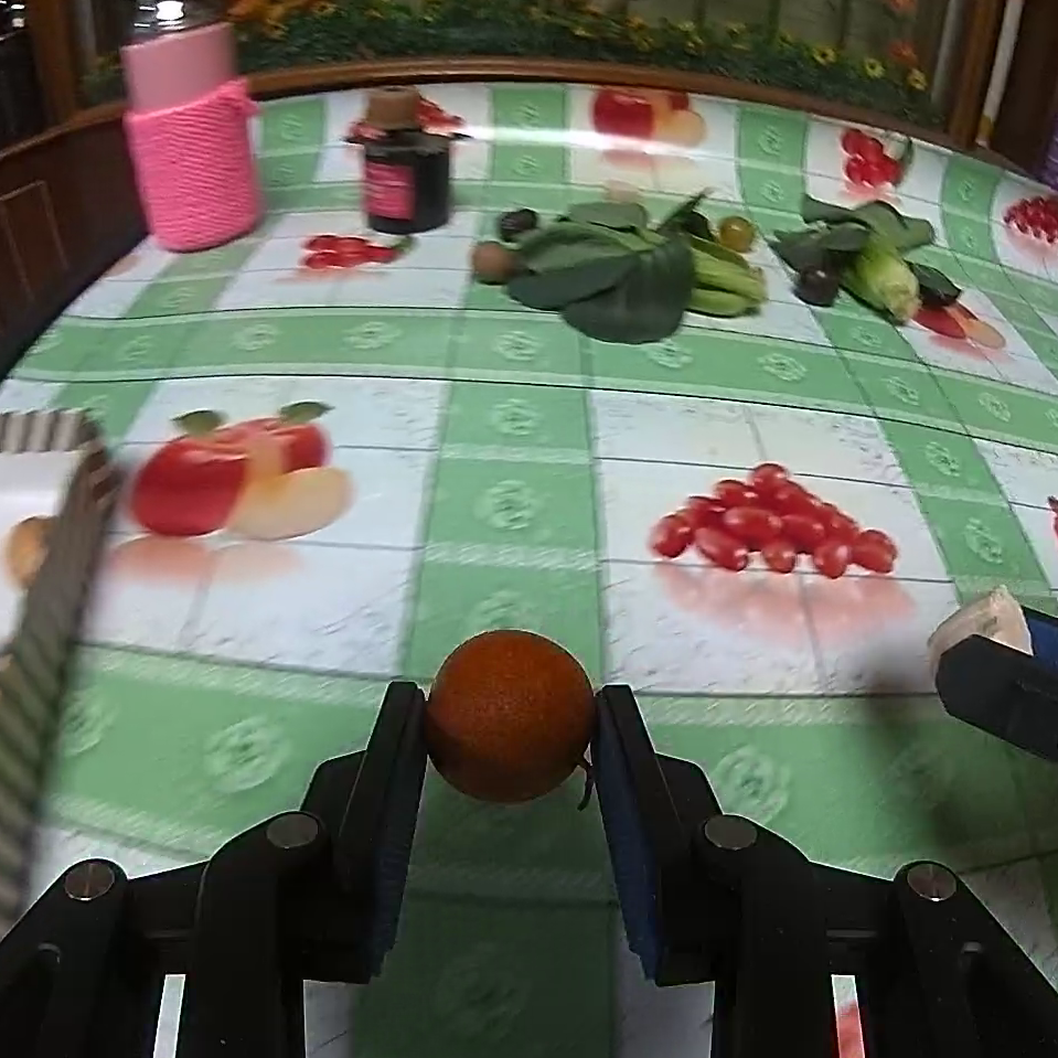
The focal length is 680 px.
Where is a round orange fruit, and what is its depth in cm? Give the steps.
Pixel: (510, 718)
Edge pixels: (510, 629), (510, 804)
Size in pixels = 804 - 629 = 175 px
Real size ≈ 3.0 cm
Depth = focal length * real size / size in pixels = 680 * 3.0 / 175 = 11.7 cm
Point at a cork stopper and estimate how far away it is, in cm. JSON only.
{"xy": [392, 109], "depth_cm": 33.3}
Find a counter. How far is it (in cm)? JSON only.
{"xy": [736, 442], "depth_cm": 26.0}
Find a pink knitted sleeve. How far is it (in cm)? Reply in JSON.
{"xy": [190, 145], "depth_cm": 32.2}
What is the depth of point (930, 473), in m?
0.255
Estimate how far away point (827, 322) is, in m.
0.339
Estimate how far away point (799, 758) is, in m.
0.173
